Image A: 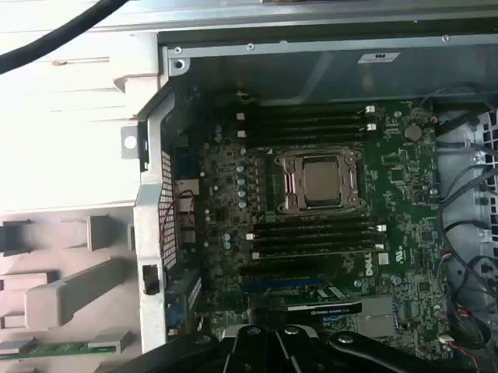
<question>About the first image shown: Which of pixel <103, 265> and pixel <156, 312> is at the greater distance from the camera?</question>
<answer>pixel <103, 265></answer>
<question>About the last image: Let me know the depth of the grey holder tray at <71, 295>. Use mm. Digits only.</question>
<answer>244</answer>
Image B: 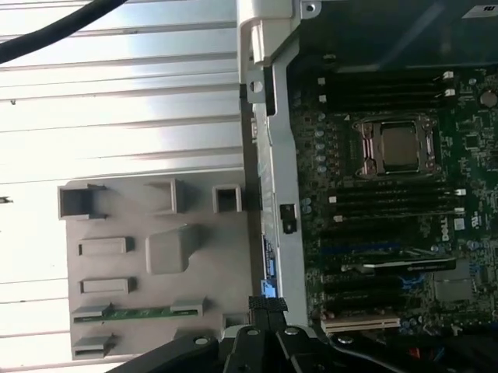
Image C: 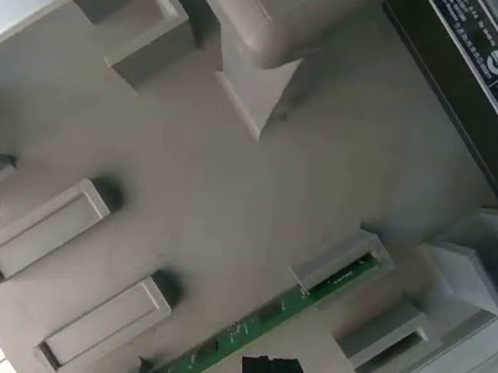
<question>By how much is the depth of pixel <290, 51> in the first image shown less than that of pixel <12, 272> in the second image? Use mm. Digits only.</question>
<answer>150</answer>
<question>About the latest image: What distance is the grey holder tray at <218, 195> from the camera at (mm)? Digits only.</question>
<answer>210</answer>
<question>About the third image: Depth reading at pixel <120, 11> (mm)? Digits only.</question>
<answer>207</answer>
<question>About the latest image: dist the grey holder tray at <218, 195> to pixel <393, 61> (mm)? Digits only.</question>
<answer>94</answer>
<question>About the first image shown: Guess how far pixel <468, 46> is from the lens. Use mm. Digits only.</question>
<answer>237</answer>
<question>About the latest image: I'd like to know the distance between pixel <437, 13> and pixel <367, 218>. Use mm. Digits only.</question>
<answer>90</answer>
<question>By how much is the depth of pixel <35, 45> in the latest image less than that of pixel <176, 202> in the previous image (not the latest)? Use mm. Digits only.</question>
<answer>124</answer>
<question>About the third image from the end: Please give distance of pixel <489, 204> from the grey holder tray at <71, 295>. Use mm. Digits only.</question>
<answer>446</answer>
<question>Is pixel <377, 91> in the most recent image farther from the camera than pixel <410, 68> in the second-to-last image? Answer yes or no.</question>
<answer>no</answer>
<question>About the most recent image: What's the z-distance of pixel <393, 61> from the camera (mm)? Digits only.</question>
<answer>210</answer>
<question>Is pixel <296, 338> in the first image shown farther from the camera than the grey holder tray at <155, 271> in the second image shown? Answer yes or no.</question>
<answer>no</answer>
